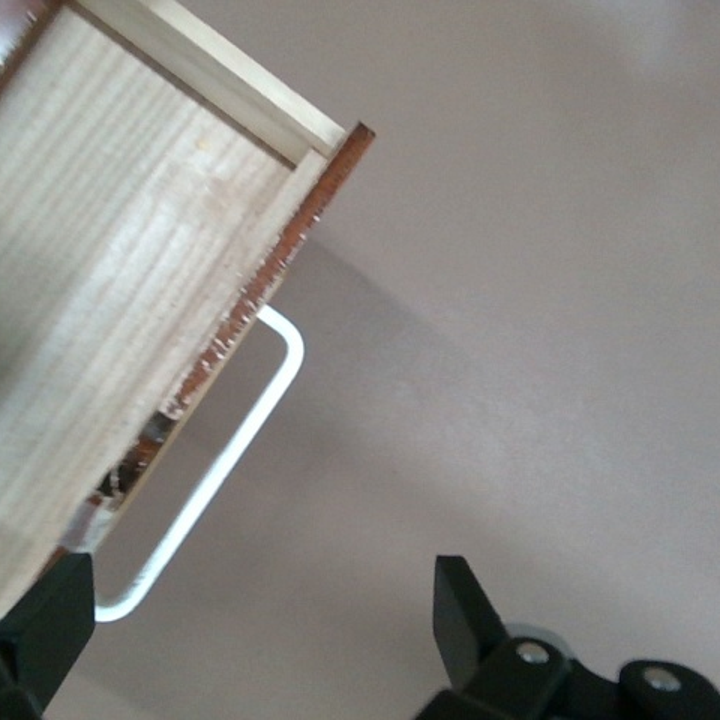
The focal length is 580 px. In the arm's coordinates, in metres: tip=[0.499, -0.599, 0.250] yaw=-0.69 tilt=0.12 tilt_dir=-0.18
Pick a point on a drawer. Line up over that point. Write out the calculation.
Drawer: pixel (41, 300)
Where the gripper would land: (248, 443)
Offset right in the image ~ -0.100 m
Offset up in the image ~ 0.093 m
Image right, in the arm's axes = (cos(yaw), sin(yaw)) = (cos(-0.69), sin(-0.69)) = (0.771, -0.637)
Image up, in the arm's axes = (-sin(yaw), cos(yaw)) = (0.637, 0.771)
Move = offset right * image right + offset up * image up = -0.100 * (0.771, -0.637) + 0.093 * (0.637, 0.771) = (-0.018, 0.135) m
New position = tip + move = (0.499, -0.599) + (-0.018, 0.135) = (0.481, -0.464) m
Length of the move = sqrt((-0.018)**2 + 0.135**2) = 0.136 m
Lined up before moving (within 0.02 m)? 0.136 >= 0.02, so no
